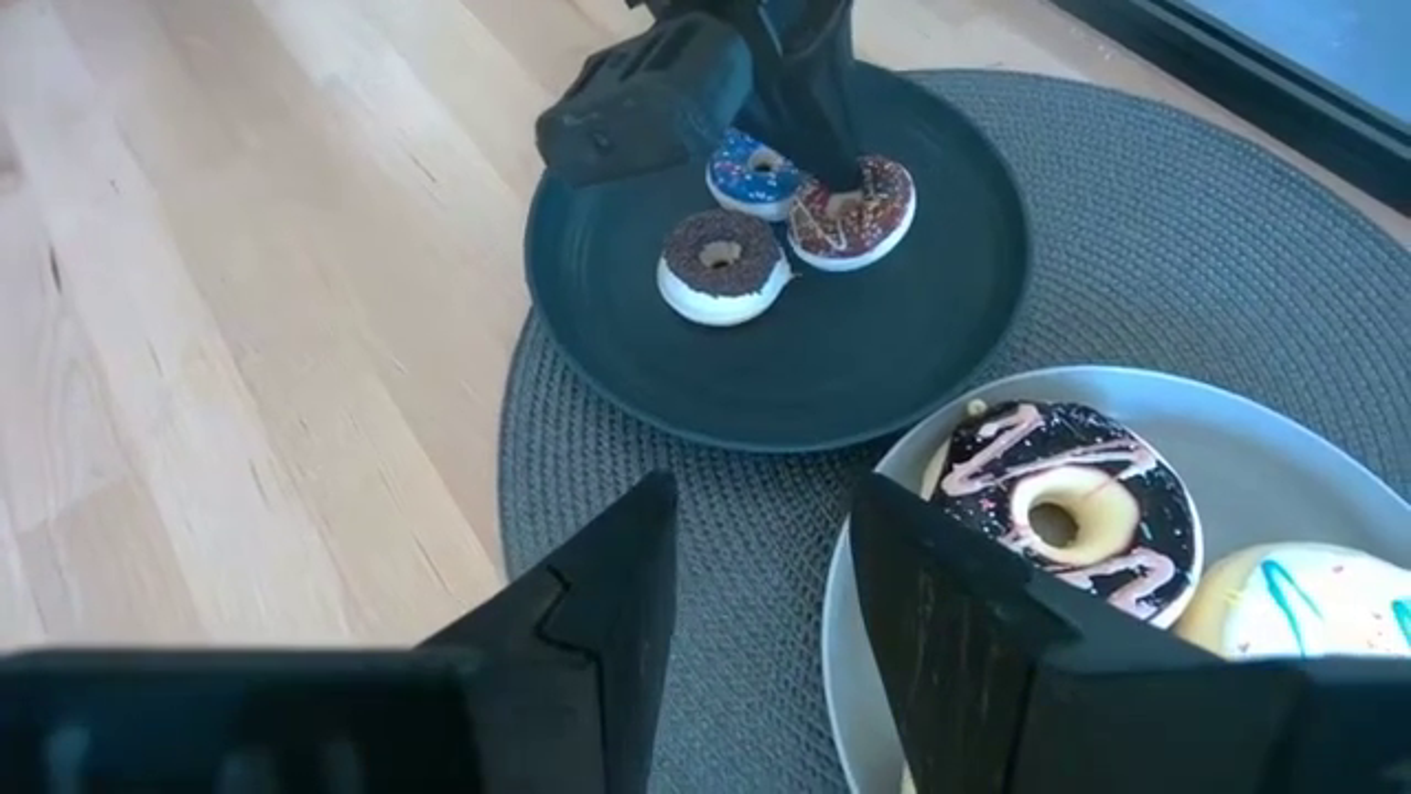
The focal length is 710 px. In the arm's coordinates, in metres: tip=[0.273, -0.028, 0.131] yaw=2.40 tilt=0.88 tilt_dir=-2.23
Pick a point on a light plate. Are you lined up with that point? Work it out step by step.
Light plate: at (847, 645)
Where the gripper would land if lowered vertically: (776, 667)
Offset right in the picture ~ 0.022 m
Offset up in the picture ~ 0.003 m
Picture right, in the arm's axes = (cos(yaw), sin(yaw)) = (cos(2.40), sin(2.40)) = (-0.737, 0.675)
Picture up, in the arm's axes = (-sin(yaw), cos(yaw)) = (-0.675, -0.737)
Move = offset right * picture right + offset up * picture up = 0.022 * (-0.737, 0.675) + 0.003 * (-0.675, -0.737) = (-0.018, 0.013) m
Goal = tip + move = (0.273, -0.028) + (-0.018, 0.013) = (0.255, -0.015) m
Distance to move = sqrt((-0.018)**2 + 0.013**2) = 0.022 m
Lined up (within 0.02 m)? 0.022 >= 0.02, so no
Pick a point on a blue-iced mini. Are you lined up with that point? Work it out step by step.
Blue-iced mini: at (750, 168)
Where the gripper would land if lowered vertically: (776, 667)
Offset right in the picture ~ -0.002 m
Offset up in the picture ~ 0.195 m
Picture right, in the arm's axes = (cos(yaw), sin(yaw)) = (cos(2.40), sin(2.40)) = (-0.737, 0.675)
Picture up, in the arm's axes = (-sin(yaw), cos(yaw)) = (-0.675, -0.737)
Move = offset right * picture right + offset up * picture up = -0.002 * (-0.737, 0.675) + 0.195 * (-0.675, -0.737) = (-0.130, -0.145) m
Goal = tip + move = (0.273, -0.028) + (-0.130, -0.145) = (0.143, -0.173) m
Distance to move = sqrt((-0.130)**2 + (-0.145)**2) = 0.195 m
Lined up (within 0.02 m)? 0.195 >= 0.02, so no
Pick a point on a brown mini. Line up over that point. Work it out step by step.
Brown mini: at (722, 263)
Where the gripper would land if lowered vertically: (776, 667)
Offset right in the picture ~ -0.014 m
Offset up in the picture ~ 0.146 m
Picture right, in the arm's axes = (cos(yaw), sin(yaw)) = (cos(2.40), sin(2.40)) = (-0.737, 0.675)
Picture up, in the arm's axes = (-sin(yaw), cos(yaw)) = (-0.675, -0.737)
Move = offset right * picture right + offset up * picture up = -0.014 * (-0.737, 0.675) + 0.146 * (-0.675, -0.737) = (-0.088, -0.117) m
Goal = tip + move = (0.273, -0.028) + (-0.088, -0.117) = (0.185, -0.145) m
Distance to move = sqrt((-0.088)**2 + (-0.117)**2) = 0.146 m
Already lined up (within 0.02 m)? 0.146 >= 0.02, so no
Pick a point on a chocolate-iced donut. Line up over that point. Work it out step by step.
Chocolate-iced donut: at (1063, 512)
Where the gripper would land if lowered vertically: (776, 667)
Offset right in the picture ~ 0.095 m
Offset up in the picture ~ 0.044 m
Picture right, in the arm's axes = (cos(yaw), sin(yaw)) = (cos(2.40), sin(2.40)) = (-0.737, 0.675)
Picture up, in the arm's axes = (-sin(yaw), cos(yaw)) = (-0.675, -0.737)
Move = offset right * picture right + offset up * picture up = 0.095 * (-0.737, 0.675) + 0.044 * (-0.675, -0.737) = (-0.100, 0.032) m
Goal = tip + move = (0.273, -0.028) + (-0.100, 0.032) = (0.173, 0.004) m
Distance to move = sqrt((-0.100)**2 + 0.032**2) = 0.105 m
Already lined up (within 0.02 m)? 0.105 >= 0.02, so no
